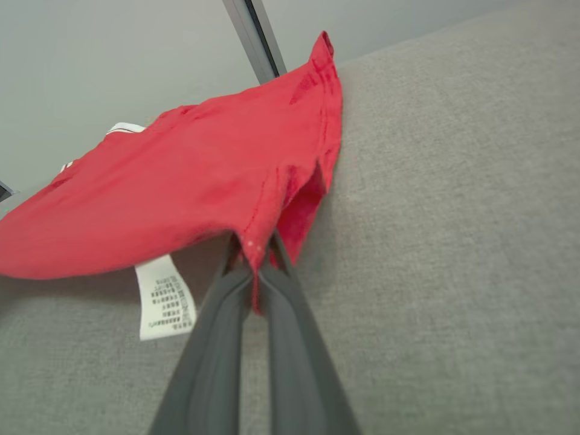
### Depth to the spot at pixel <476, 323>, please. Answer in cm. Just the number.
12.1

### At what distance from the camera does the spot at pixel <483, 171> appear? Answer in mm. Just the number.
163

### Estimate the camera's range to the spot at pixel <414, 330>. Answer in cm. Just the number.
12.6

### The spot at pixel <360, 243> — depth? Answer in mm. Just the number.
157

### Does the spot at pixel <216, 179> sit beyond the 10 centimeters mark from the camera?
Yes

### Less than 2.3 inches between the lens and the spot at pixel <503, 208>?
No

